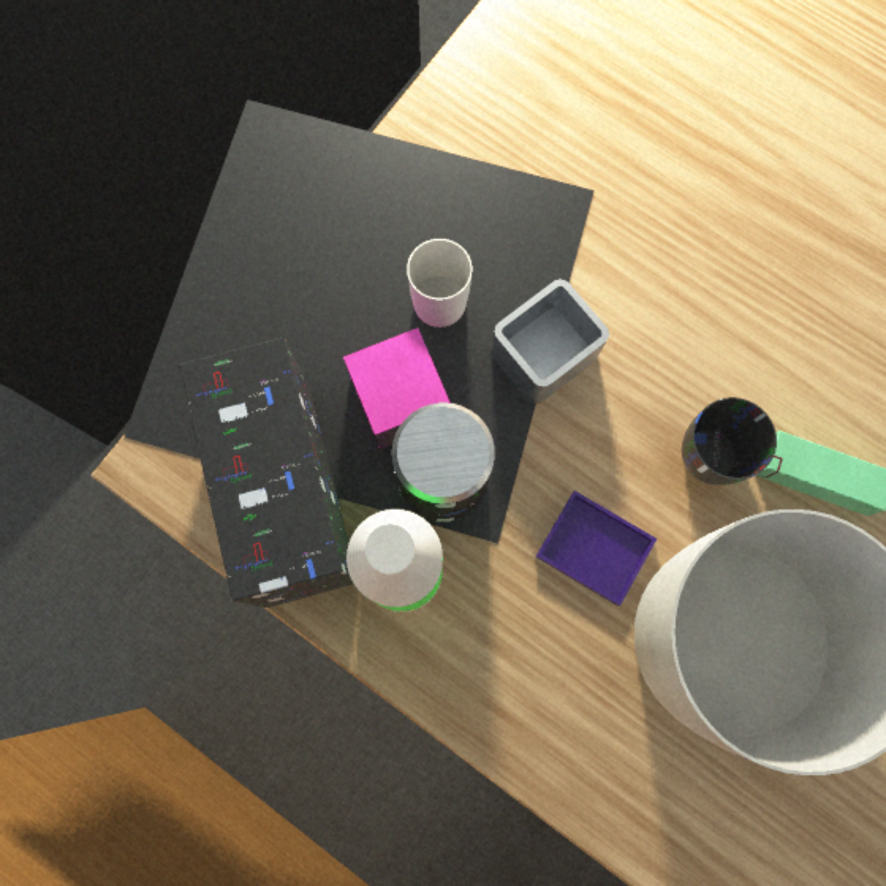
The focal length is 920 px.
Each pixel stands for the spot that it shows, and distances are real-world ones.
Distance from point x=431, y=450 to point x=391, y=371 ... 97 mm
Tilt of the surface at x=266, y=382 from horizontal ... 0 degrees
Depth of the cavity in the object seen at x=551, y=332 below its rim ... 49 mm
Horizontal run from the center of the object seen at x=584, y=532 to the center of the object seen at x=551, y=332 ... 171 mm
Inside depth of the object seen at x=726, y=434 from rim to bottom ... 67 mm
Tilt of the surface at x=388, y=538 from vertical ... 90 degrees
